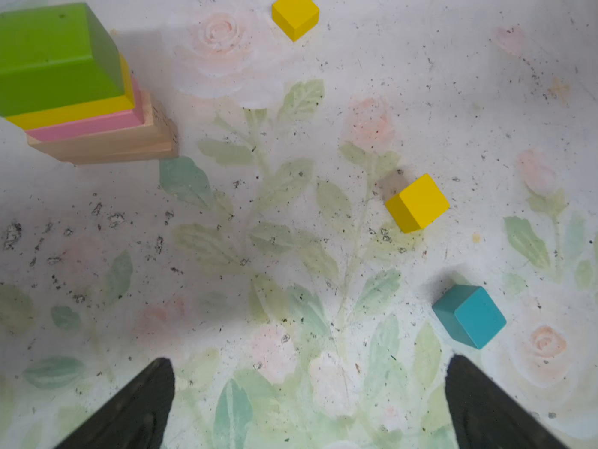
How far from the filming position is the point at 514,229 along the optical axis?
244mm

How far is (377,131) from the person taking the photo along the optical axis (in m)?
0.249

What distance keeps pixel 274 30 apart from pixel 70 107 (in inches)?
6.92

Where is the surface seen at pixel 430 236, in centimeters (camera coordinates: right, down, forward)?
(11.0, 0.9, 23.8)

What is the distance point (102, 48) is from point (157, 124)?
0.192ft

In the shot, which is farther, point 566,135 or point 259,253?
point 566,135

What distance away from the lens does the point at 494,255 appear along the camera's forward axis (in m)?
0.240

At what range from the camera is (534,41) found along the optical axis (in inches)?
10.82

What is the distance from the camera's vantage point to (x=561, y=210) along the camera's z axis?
0.820ft

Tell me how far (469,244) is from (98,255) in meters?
0.292

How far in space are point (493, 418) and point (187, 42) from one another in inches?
11.78

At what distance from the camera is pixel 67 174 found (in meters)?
0.226

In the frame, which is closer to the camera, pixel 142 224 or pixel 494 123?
pixel 142 224

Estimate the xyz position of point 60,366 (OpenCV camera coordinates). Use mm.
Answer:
(-161, 90, 208)

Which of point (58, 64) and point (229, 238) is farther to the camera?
point (229, 238)

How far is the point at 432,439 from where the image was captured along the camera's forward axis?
8.52 inches

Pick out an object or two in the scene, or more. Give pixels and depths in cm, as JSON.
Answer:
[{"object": "green bar", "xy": [26, 56], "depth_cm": 12.9}]

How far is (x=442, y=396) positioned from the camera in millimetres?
221
